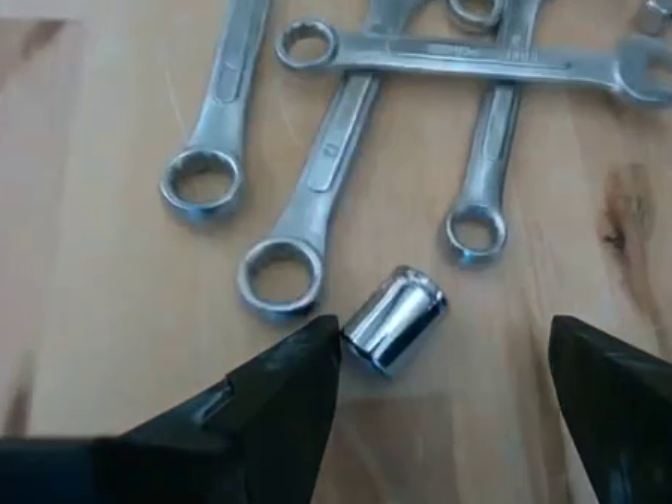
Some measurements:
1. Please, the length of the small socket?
Estimated 2.2 centimeters.
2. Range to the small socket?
Approximately 10.0 centimeters.
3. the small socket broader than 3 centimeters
no
